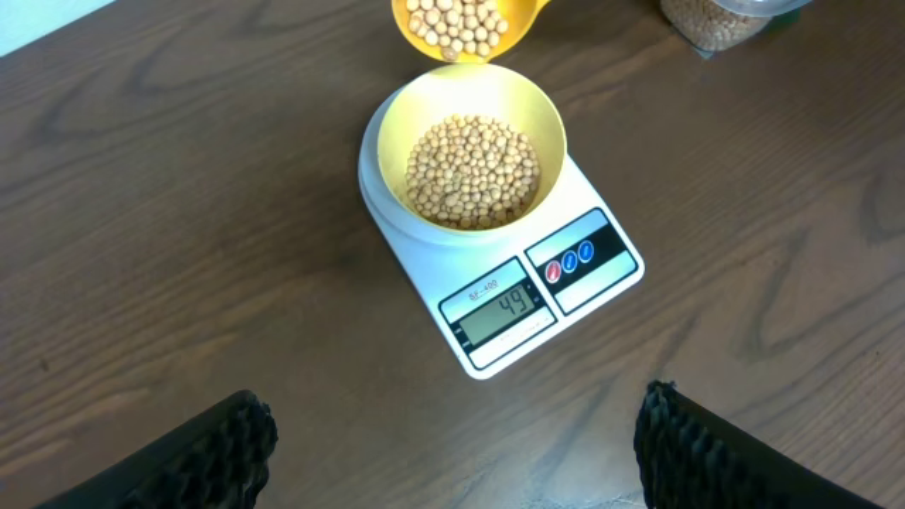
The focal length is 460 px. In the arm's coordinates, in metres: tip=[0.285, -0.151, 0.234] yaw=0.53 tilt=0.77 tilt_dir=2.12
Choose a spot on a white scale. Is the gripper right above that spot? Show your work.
White scale: at (511, 287)
Going straight down, the gripper lands at: (457, 410)
Error right in the picture ≈ 0.037 m
Error up in the picture ≈ 0.084 m
Picture right, in the arm's axes = (cos(yaw), sin(yaw)) = (cos(0.53), sin(0.53)) = (0.863, 0.506)
Picture up, in the arm's axes = (-sin(yaw), cos(yaw)) = (-0.506, 0.863)
Move = error right × picture right + error up × picture up = 0.037 × (0.863, 0.506) + 0.084 × (-0.506, 0.863) = (-0.011, 0.091) m
Target = tip + move = (0.285, -0.151) + (-0.011, 0.091) = (0.274, -0.060) m
Length of the move = √((-0.011)² + 0.091²) = 0.092 m
Lined up (within 0.02 m)? 0.092 ≥ 0.02, so no
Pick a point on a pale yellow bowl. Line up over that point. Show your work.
Pale yellow bowl: at (467, 89)
Going straight down, the gripper lands at: (457, 410)
Error right in the picture ≈ 0.006 m
Error up in the picture ≈ 0.211 m
Picture right, in the arm's axes = (cos(yaw), sin(yaw)) = (cos(0.53), sin(0.53)) = (0.863, 0.506)
Picture up, in the arm's axes = (-sin(yaw), cos(yaw)) = (-0.506, 0.863)
Move = error right × picture right + error up × picture up = 0.006 × (0.863, 0.506) + 0.211 × (-0.506, 0.863) = (-0.102, 0.185) m
Target = tip + move = (0.285, -0.151) + (-0.102, 0.185) = (0.183, 0.034) m
Length of the move = √((-0.102)² + 0.185²) = 0.211 m
Already lined up (within 0.02 m)? 0.211 ≥ 0.02, so no
